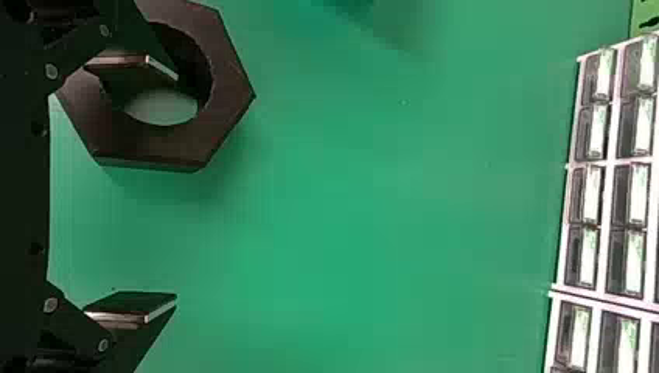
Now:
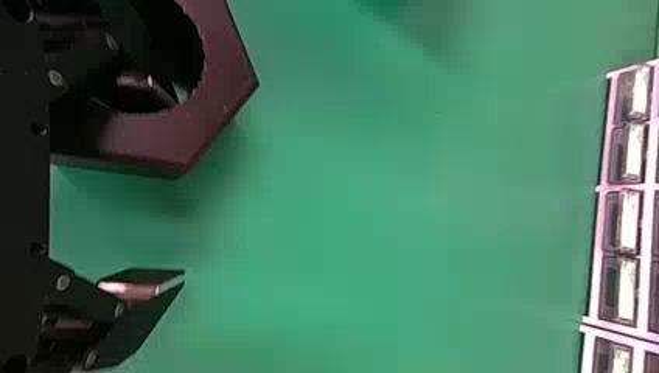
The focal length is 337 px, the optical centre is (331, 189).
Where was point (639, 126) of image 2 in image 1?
[602, 107]
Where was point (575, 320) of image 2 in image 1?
[544, 287]
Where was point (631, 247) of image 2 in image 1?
[593, 218]
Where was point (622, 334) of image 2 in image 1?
[583, 297]
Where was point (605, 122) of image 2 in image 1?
[574, 103]
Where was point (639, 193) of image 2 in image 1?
[601, 169]
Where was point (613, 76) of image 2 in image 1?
[582, 60]
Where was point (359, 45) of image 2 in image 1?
[330, 44]
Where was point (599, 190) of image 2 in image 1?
[567, 167]
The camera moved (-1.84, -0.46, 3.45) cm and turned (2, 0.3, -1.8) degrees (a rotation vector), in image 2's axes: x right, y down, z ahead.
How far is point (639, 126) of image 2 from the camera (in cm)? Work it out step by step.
In image 1: (602, 107)
Lens distortion: small
Without the rotation = (602, 107) rotated by (-2, -0.3, 1.8) degrees = (599, 128)
Disparity in x = 599 - 639 = -40 px
Pixels from centre = 599 - 331 = 268 px
Depth = (focal length * move right - pixels from centre * move ahead) / disparity = (337 * (-1.84) - 268 * 3.45) / (-40) = (-620.08 - 924.6) / (-40) = -1544.68 / (-40) = 38.6 cm
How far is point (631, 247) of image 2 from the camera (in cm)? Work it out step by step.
In image 1: (593, 218)
Lens distortion: small
Without the rotation = (593, 218) rotated by (-2, -0.3, 1.8) degrees = (590, 238)
Disparity in x = 590 - 631 = -41 px
Pixels from centre = 590 - 331 = 259 px
Depth = (focal length * move right - pixels from centre * move ahead) / disparity = (337 * (-1.84) - 259 * 3.45) / (-41) = (-620.08 - 893.55) / (-41) = -1513.63 / (-41) = 36.9 cm
